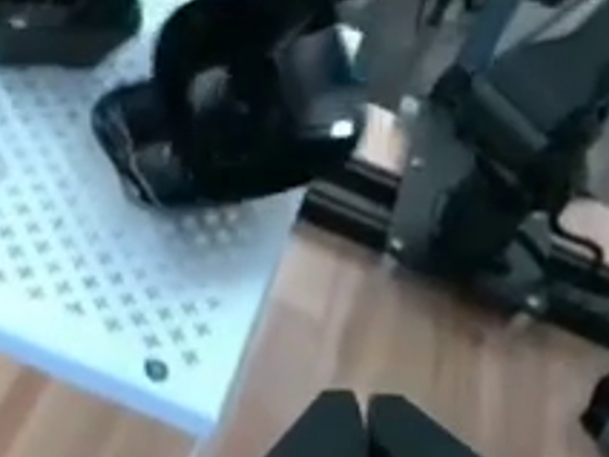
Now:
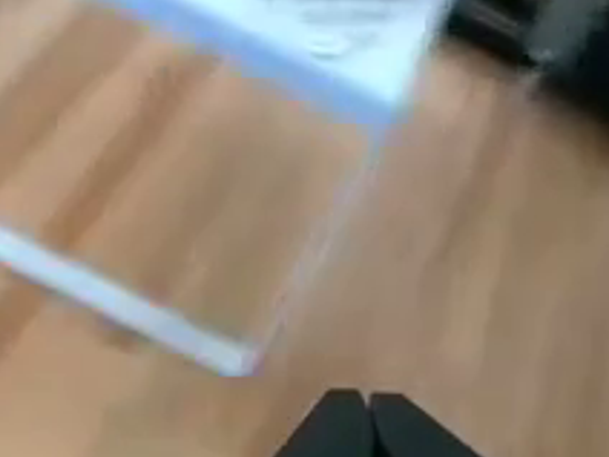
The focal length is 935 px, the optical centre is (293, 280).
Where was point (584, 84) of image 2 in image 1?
[435, 266]
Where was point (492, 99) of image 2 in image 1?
[356, 286]
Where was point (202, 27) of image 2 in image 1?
[55, 363]
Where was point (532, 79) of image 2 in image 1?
[392, 262]
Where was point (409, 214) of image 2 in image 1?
[279, 412]
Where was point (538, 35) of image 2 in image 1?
[396, 218]
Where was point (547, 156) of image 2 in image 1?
[406, 336]
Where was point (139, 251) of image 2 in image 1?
out of view
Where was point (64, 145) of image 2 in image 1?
out of view
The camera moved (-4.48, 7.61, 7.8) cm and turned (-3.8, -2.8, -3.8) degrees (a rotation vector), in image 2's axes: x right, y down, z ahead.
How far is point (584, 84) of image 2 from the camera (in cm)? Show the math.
Same point in image 1: (435, 266)
Lens distortion: small
Corrected for the turn = (435, 266) rotated by (3.8, 2.8, 3.8) degrees = (485, 215)
Parallax in y = 215 - 84 = 131 px
Pixels from centre = 215 - 280 = -65 px
Depth = (focal length * move down - pixels from centre * move ahead) / parallax = (935 * 7.61 - (-65) * 7.8) / 131 = (7115.35 - (-507)) / 131 = 7622.35 / 131 = 58.2 cm
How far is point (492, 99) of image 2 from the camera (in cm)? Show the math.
Same point in image 1: (356, 286)
Lens distortion: small
Corrected for the turn = (356, 286) rotated by (3.8, 2.8, 3.8) degrees = (404, 230)
Parallax in y = 230 - 99 = 131 px
Pixels from centre = 230 - 280 = -50 px
Depth = (focal length * move down - pixels from centre * move ahead) / parallax = (935 * 7.61 - (-50) * 7.8) / 131 = (7115.35 - (-390)) / 131 = 7505.35 / 131 = 57.3 cm
